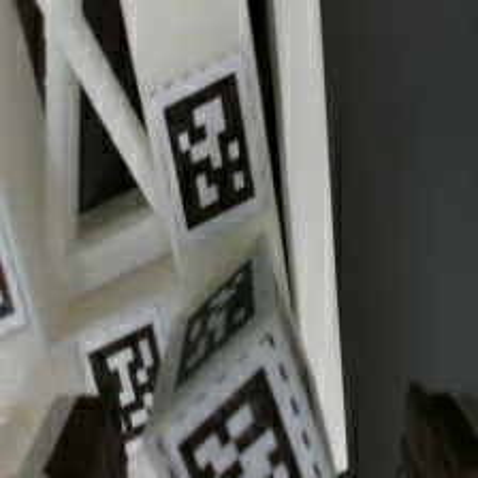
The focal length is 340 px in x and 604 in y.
Would the white tagged block located at (x=208, y=146) go between two walls 1 centimetre apart? (yes/no) Answer: no
What's the range from the camera to the white tagged block located at (x=208, y=146)? Answer: around 9.9 centimetres
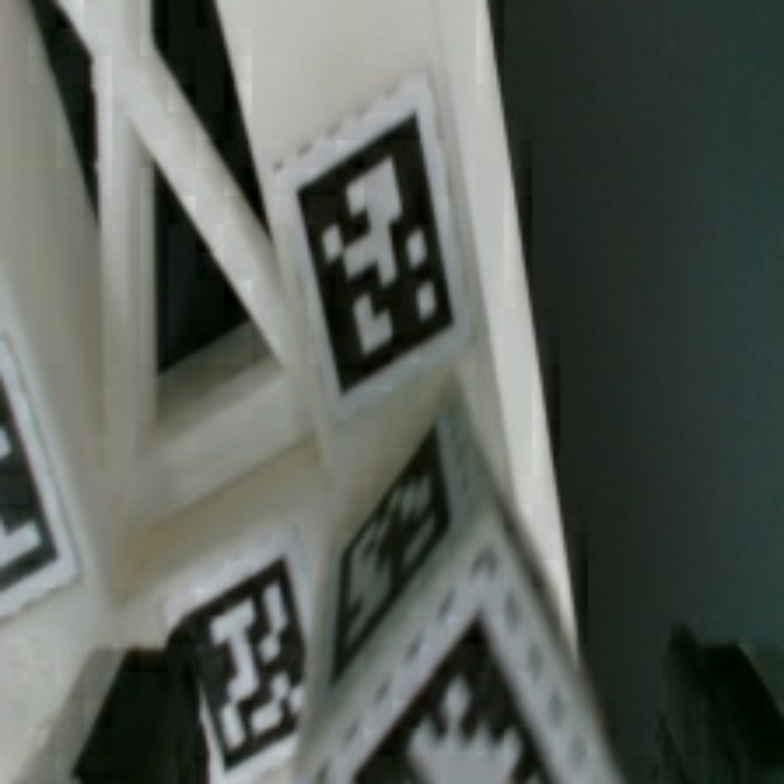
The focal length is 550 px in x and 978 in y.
Would the black-and-white marker tag located at (x=369, y=204) go between two walls 3.9 centimetres apart? (yes/no) Answer: yes
What's the range from the camera to the black-and-white marker tag located at (x=369, y=204)? Answer: around 8.3 centimetres
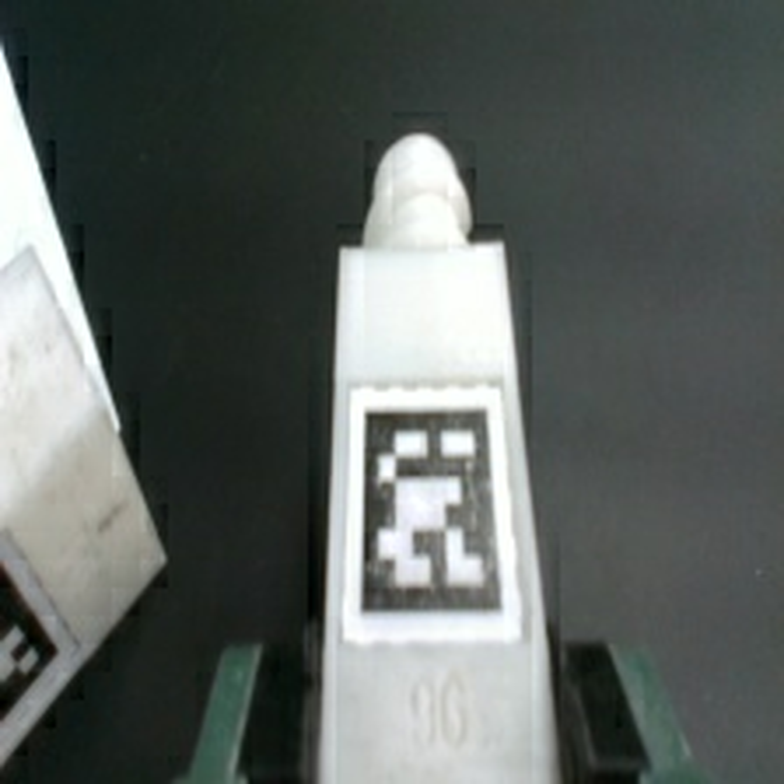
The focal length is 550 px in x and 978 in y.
What's the range from the camera to the white tagged block located at (x=78, y=544)? Answer: around 9.7 centimetres
